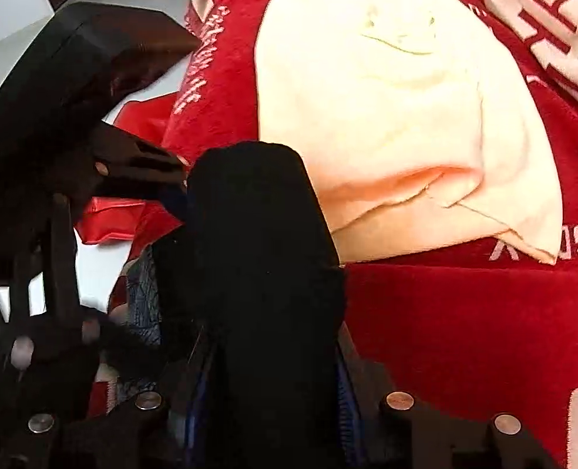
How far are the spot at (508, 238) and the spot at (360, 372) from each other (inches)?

About 9.5 in

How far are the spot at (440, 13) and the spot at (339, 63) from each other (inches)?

About 7.7 in

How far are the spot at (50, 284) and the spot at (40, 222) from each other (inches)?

About 1.0 in

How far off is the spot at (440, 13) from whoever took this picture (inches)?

About 15.1 in

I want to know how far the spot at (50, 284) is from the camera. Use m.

About 0.102 m

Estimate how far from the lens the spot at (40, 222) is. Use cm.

About 11.0 cm

